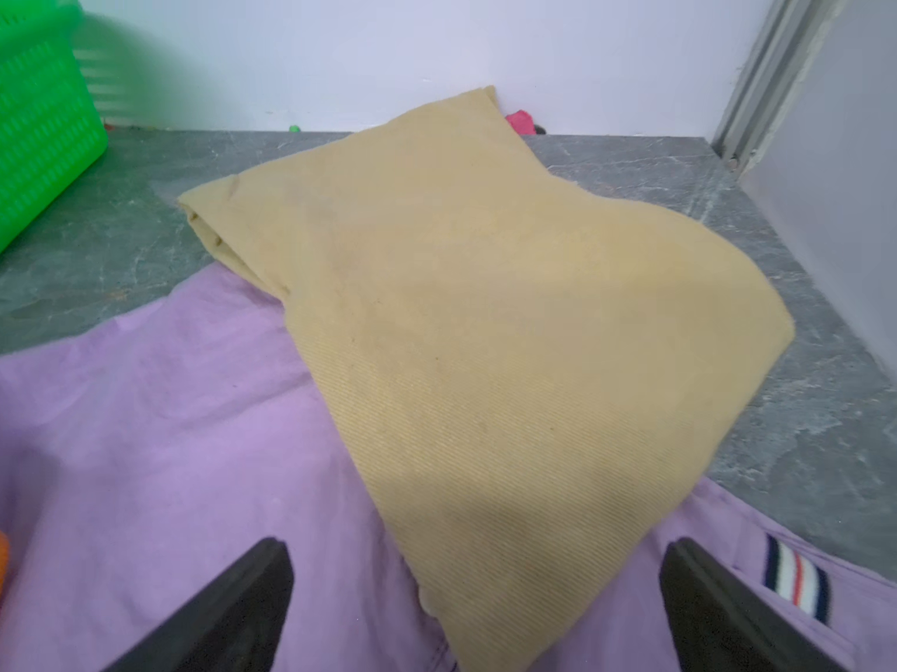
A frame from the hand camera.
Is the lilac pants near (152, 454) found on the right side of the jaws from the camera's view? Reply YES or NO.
NO
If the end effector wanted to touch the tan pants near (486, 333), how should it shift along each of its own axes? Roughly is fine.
right by 1 cm; up by 1 cm; forward by 11 cm
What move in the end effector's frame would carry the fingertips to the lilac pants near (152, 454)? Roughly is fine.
left by 14 cm; down by 3 cm; forward by 7 cm
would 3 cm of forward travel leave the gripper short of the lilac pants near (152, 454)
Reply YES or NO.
YES
